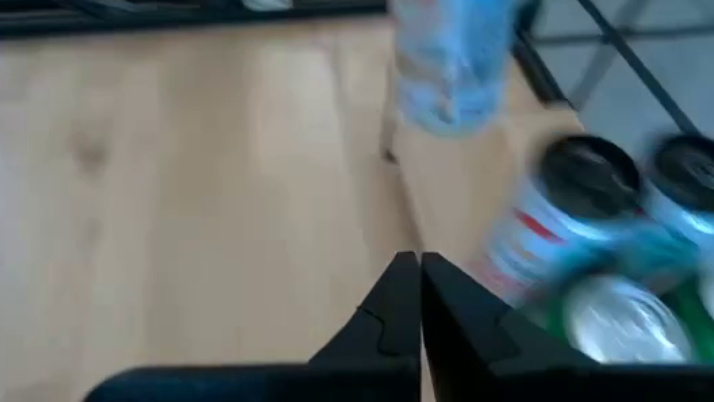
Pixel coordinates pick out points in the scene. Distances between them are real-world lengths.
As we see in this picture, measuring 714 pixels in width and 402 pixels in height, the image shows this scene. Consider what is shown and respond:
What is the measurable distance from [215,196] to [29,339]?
0.181 meters

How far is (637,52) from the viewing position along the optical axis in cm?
193.4

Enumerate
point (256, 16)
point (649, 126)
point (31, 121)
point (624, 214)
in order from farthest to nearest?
point (649, 126) > point (256, 16) > point (31, 121) > point (624, 214)

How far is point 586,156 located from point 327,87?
1.159ft

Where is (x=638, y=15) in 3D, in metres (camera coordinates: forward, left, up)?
(2.113, -1.401, 0.920)

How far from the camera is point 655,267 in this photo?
223mm

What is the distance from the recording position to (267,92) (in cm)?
50.5

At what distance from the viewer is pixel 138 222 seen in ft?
1.332

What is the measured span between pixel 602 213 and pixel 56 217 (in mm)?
438

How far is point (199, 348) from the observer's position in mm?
347

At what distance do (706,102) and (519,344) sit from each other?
89.15 inches

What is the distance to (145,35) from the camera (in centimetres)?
55.2

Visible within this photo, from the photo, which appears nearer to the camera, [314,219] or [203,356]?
[203,356]

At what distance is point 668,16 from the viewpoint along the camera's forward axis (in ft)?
6.955

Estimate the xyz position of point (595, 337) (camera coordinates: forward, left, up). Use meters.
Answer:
(0.194, -0.108, -0.062)

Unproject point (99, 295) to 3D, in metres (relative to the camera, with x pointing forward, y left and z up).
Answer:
(0.367, 0.212, -0.078)

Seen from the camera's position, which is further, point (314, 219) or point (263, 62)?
point (263, 62)

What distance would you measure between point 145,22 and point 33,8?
0.145 metres

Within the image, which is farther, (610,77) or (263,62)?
(610,77)

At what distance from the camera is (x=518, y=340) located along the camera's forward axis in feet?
0.208

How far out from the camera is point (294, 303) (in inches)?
14.57

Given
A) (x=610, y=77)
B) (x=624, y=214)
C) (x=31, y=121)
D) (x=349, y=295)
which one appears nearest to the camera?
(x=624, y=214)

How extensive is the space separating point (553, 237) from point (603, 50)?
7.048 ft
